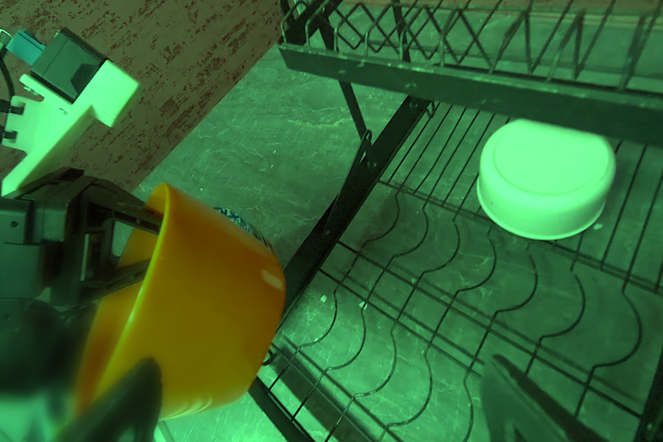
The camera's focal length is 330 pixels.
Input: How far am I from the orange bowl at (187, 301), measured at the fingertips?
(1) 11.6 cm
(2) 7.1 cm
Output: 2
